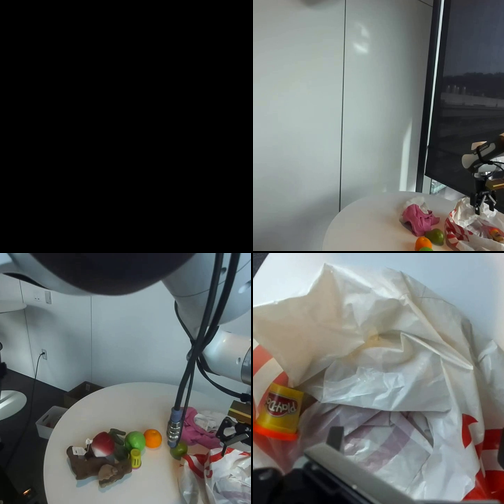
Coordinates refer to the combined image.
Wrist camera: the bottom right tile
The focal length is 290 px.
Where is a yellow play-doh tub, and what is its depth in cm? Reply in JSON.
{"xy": [279, 411], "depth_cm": 31.4}
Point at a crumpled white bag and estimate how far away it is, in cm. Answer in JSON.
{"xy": [367, 304], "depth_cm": 26.8}
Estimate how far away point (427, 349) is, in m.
0.267
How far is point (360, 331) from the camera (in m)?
0.290
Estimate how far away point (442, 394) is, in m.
0.289
